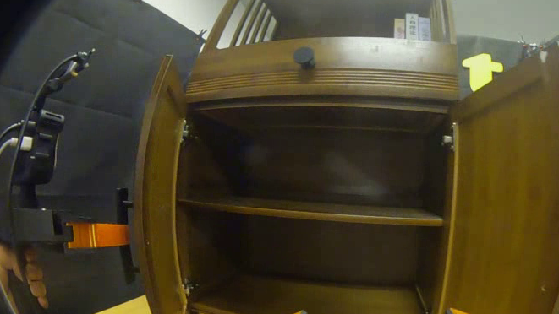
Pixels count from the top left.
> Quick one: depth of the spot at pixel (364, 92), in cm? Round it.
46
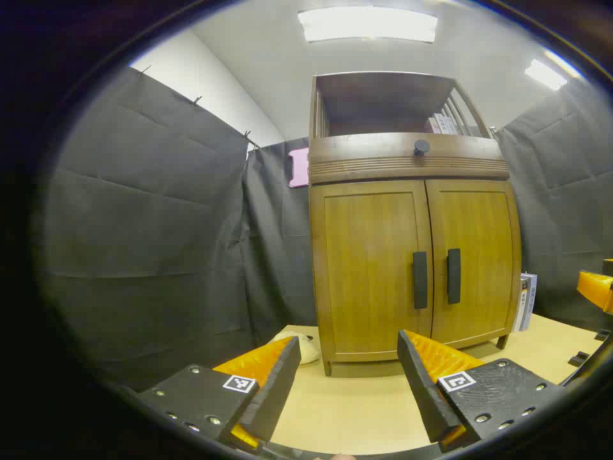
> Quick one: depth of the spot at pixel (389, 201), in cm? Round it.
48
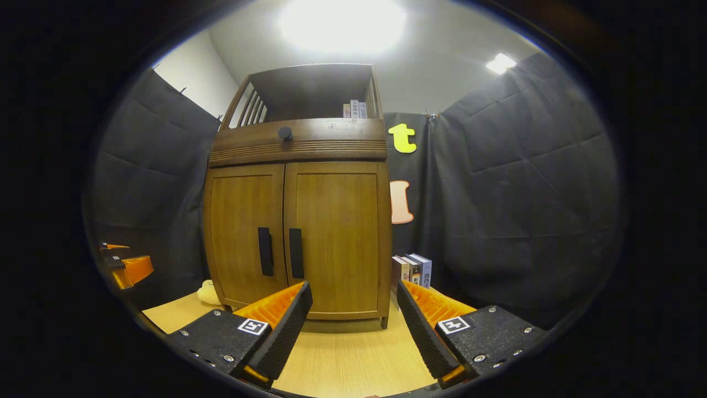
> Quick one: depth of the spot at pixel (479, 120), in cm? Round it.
75
